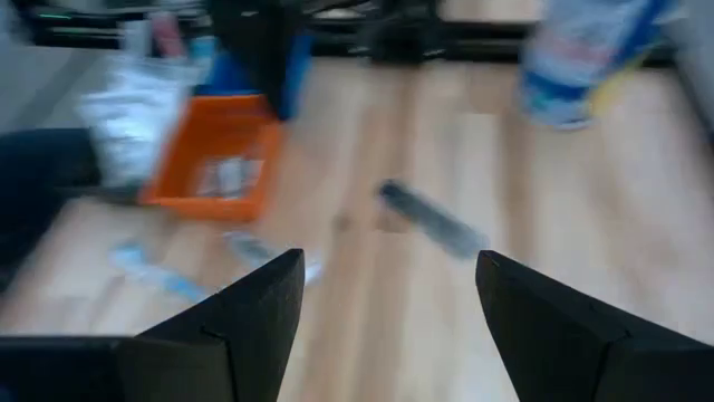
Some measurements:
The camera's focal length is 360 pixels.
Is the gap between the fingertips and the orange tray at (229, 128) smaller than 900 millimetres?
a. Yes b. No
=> a.
